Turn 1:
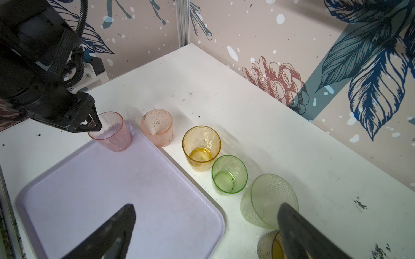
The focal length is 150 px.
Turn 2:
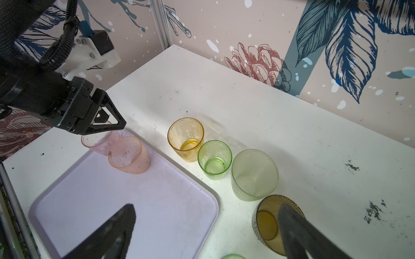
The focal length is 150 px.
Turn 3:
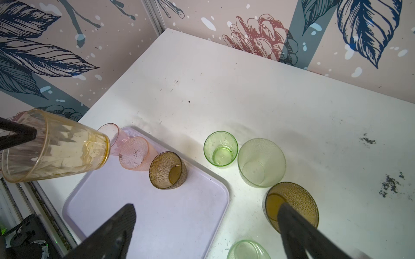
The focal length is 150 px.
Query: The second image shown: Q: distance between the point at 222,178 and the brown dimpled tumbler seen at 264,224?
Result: About 120 mm
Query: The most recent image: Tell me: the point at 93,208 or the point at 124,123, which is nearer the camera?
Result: The point at 93,208
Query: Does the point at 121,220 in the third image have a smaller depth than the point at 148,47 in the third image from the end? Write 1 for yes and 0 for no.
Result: 1
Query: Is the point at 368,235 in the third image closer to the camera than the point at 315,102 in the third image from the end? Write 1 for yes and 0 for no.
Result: 1
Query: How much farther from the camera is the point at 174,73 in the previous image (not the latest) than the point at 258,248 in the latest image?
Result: 298 mm
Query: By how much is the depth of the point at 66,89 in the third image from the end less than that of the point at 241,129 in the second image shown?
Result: 195 mm
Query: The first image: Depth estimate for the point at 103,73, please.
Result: About 312 mm
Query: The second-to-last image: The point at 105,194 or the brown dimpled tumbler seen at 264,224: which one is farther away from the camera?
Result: The point at 105,194
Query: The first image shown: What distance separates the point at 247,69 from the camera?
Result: About 569 mm
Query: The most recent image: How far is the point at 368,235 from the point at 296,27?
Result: About 464 mm
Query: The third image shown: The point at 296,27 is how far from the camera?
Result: About 394 mm
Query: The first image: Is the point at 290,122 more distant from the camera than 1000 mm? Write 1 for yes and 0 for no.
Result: 0
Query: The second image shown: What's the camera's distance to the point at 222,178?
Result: About 361 mm
